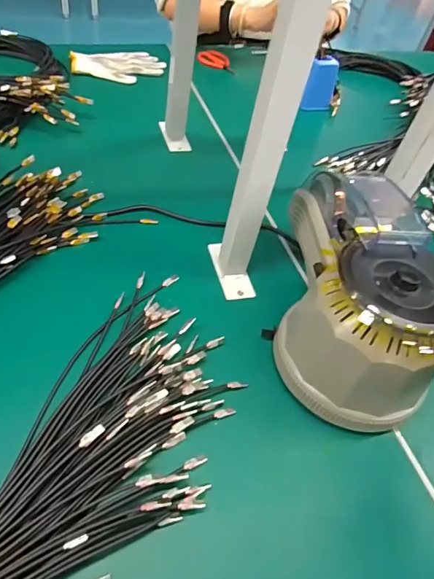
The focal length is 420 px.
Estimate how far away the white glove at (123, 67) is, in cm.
90.7
